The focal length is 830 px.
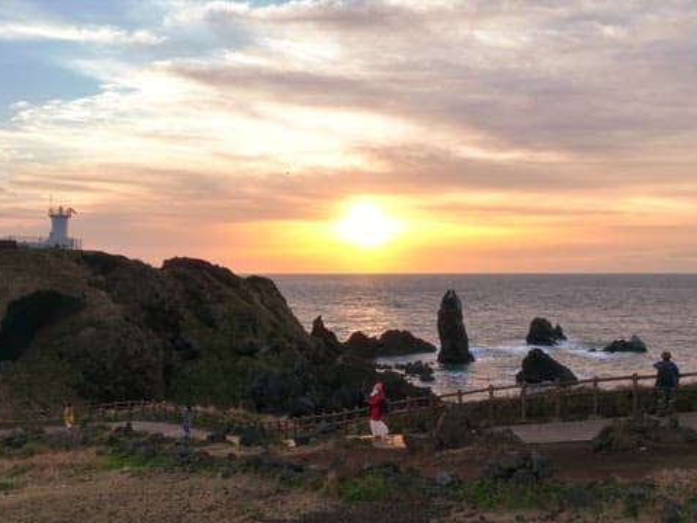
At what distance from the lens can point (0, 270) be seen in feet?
216

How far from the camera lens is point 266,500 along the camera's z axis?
17.1 meters

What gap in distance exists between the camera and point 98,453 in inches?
969

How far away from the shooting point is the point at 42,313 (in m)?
62.4

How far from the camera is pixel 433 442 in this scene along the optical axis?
20724mm

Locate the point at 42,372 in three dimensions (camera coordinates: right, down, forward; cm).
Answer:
(-2042, 743, 5586)

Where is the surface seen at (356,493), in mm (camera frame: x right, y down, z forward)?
(163, 4665, 16628)

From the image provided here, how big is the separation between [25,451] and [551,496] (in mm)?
18115

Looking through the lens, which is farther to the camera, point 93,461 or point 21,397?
point 21,397

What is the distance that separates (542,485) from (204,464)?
30.3 feet

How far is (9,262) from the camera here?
67.9 metres

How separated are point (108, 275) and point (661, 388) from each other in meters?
56.2

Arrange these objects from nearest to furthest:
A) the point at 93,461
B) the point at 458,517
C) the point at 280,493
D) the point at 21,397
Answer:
the point at 458,517, the point at 280,493, the point at 93,461, the point at 21,397

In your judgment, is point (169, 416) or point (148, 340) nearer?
point (169, 416)

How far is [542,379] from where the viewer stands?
7231 cm

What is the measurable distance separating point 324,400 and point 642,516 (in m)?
45.3

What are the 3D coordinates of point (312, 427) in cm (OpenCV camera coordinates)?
(-130, 611, 3040)

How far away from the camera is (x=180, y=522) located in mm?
15686

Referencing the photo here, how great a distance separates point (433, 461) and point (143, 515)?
6573mm

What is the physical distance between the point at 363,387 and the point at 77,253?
96.9 feet

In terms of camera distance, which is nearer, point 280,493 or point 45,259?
point 280,493

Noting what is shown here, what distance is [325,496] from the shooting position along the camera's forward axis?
55.7ft

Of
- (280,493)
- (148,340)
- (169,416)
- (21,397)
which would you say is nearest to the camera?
(280,493)
